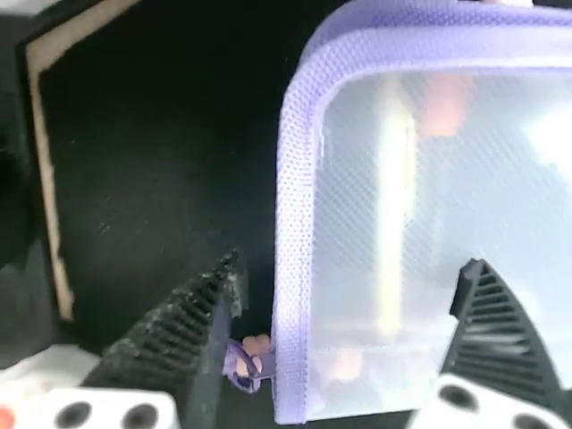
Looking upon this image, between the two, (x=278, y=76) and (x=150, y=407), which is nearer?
(x=150, y=407)

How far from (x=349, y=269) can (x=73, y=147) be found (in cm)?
10.5

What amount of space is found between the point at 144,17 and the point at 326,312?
12.0 centimetres

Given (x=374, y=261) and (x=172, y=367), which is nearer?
(x=172, y=367)

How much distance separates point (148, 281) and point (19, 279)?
4.5 centimetres

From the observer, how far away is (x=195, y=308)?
0.104 m

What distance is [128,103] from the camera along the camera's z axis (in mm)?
130

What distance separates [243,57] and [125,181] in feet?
0.190

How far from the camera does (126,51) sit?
125mm

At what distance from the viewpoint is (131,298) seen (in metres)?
0.154

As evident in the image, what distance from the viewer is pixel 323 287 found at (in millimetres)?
156

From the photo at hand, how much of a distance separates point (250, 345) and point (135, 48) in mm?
113

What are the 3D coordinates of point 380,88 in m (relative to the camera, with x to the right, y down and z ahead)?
(0.028, -0.041, 0.132)

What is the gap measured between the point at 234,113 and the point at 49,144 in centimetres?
6.2

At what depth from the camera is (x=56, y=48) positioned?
0.406 ft

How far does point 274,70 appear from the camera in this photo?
12.9cm

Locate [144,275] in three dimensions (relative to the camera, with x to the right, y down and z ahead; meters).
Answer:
(-0.056, 0.023, 0.151)

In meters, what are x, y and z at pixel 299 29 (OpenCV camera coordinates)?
(0.002, -0.057, 0.126)

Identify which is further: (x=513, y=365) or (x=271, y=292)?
(x=271, y=292)

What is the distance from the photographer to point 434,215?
14.8 centimetres

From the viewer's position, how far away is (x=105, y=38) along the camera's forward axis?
124mm
